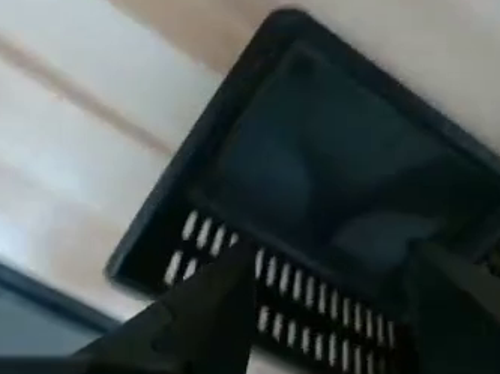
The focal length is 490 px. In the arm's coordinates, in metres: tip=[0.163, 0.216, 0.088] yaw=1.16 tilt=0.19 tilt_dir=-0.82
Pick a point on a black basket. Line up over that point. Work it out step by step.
Black basket: pixel (362, 250)
Going straight down, the gripper lands at: (329, 99)
Error right in the image: about 0.018 m
Error up in the image: about -0.063 m
Image right, in the arm's axes = (cos(yaw), sin(yaw)) = (cos(1.16), sin(1.16)) = (0.399, 0.917)
Image up, in the arm's axes = (-sin(yaw), cos(yaw)) = (-0.917, 0.399)
Move = error right * image right + error up * image up = 0.018 * (0.399, 0.917) + (-0.063) * (-0.917, 0.399) = (0.065, -0.009) m
Target = tip + move = (0.163, 0.216) + (0.065, -0.009) = (0.228, 0.207) m
Length of the move = sqrt(0.065^2 + (-0.009)^2) = 0.066 m
Lined up before moving (within 0.02 m)? 0.066 >= 0.02, so no
